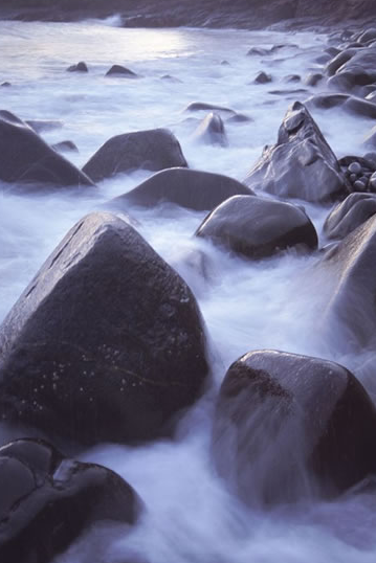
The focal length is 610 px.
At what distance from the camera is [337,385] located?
1553 mm

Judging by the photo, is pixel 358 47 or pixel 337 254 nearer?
pixel 337 254

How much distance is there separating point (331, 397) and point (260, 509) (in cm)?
34

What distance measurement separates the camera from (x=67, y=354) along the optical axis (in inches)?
68.5

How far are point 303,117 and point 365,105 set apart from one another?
204 cm

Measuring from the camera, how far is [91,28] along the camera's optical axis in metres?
24.9

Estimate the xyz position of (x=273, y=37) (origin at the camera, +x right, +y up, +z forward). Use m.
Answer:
(2.62, 7.46, 18.83)

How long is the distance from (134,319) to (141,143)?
9.00ft

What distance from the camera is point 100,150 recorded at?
4.39 m

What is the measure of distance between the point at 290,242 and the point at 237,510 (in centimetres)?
148

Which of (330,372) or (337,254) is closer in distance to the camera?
(330,372)

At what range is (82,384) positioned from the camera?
1.73m

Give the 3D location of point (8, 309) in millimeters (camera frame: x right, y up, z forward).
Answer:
(-724, -113, 2480)

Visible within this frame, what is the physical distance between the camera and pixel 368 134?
15.9 feet

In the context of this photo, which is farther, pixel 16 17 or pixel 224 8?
pixel 16 17

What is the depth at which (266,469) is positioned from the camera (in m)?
1.55

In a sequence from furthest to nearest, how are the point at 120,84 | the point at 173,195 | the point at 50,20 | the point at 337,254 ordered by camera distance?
the point at 50,20 > the point at 120,84 > the point at 173,195 > the point at 337,254

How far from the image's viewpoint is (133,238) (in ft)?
6.21

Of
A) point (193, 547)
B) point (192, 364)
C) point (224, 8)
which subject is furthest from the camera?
point (224, 8)

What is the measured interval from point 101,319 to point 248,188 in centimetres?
185

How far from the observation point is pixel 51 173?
154 inches

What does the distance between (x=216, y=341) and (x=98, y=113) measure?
17.9ft

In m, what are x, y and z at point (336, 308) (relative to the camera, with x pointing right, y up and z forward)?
(0.53, -0.09, 2.15)
